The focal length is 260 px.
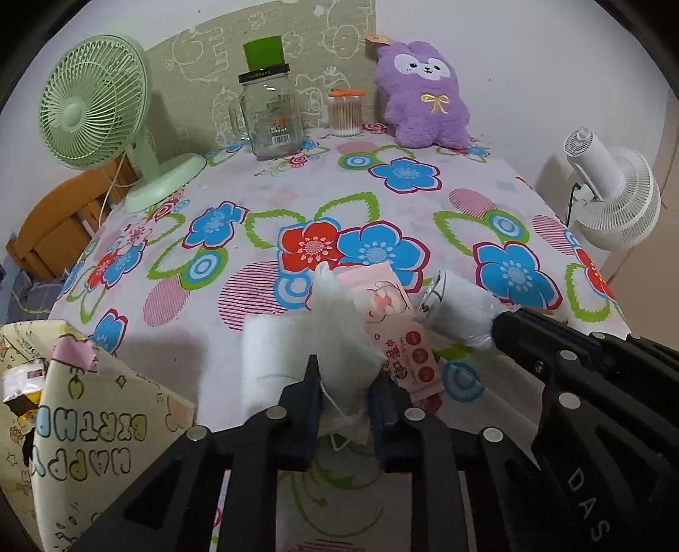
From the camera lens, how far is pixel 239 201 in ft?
0.869

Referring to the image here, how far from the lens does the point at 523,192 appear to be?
0.244 metres

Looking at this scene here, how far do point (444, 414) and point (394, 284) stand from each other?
87 mm

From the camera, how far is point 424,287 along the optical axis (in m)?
0.170

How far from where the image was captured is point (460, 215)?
0.216 meters

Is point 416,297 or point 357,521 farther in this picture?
point 416,297

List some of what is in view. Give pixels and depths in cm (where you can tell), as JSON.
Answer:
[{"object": "white face mask", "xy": [340, 326], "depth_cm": 9.9}, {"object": "purple plush toy", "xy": [425, 91], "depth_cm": 26.9}, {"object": "green fan", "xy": [98, 107]}, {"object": "floral tablecloth", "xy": [298, 204], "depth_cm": 24.5}, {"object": "cotton-swab box", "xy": [345, 112], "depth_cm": 33.3}, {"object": "white roll", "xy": [266, 356]}]

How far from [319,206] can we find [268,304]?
0.116m

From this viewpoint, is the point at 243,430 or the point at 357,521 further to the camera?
the point at 357,521

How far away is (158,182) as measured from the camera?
31.7cm

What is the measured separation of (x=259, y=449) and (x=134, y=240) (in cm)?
33.7

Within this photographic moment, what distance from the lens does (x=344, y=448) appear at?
11.5 centimetres

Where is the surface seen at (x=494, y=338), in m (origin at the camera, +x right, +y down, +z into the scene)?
(0.071, 0.020, 0.106)

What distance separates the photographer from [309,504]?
97mm

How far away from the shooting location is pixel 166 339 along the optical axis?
0.162 m

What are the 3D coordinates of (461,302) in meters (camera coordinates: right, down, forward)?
(0.054, 0.002, 0.109)

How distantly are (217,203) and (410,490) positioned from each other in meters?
0.322

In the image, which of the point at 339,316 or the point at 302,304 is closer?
the point at 339,316
